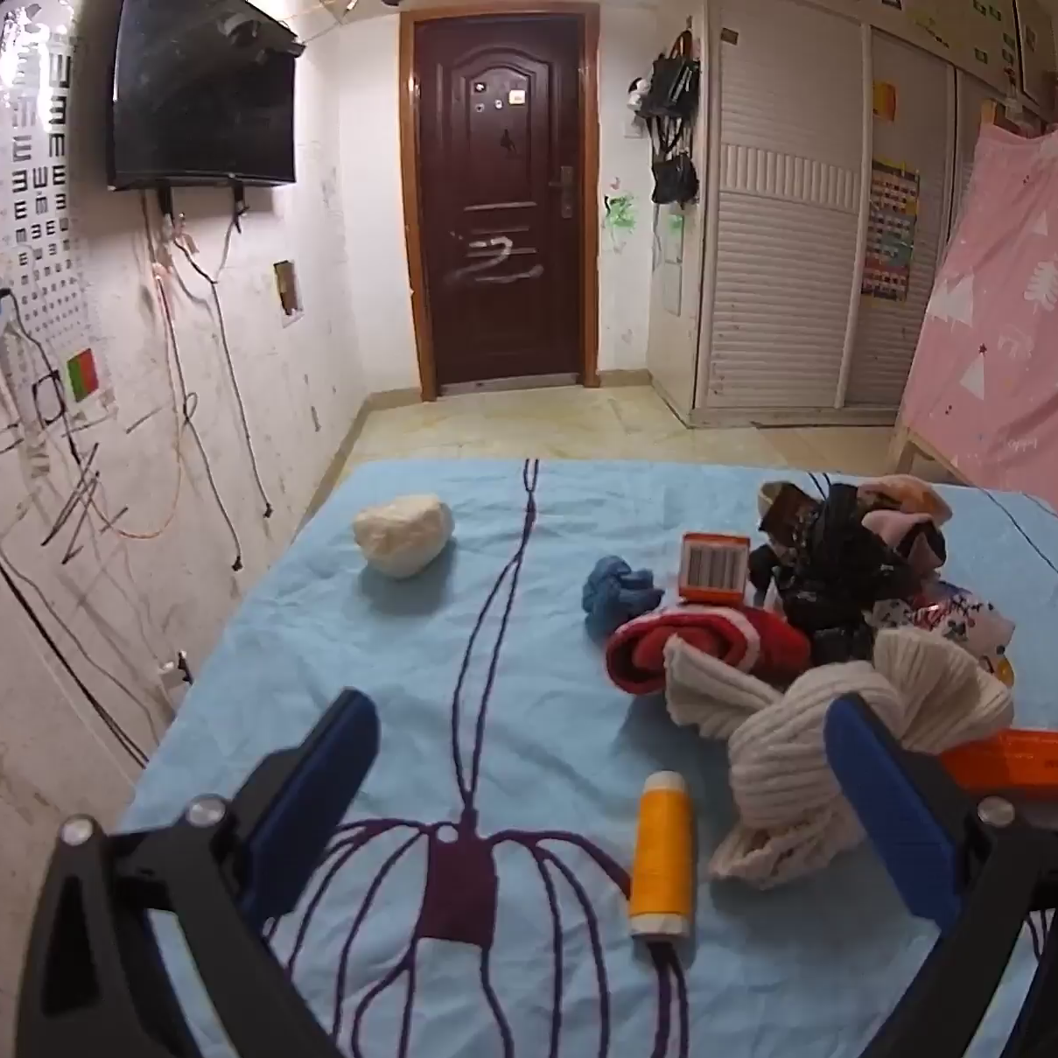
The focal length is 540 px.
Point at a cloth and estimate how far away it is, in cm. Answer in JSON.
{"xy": [754, 641], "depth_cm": 16.7}
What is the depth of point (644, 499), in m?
0.336
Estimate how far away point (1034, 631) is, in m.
0.238
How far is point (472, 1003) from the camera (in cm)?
11.2
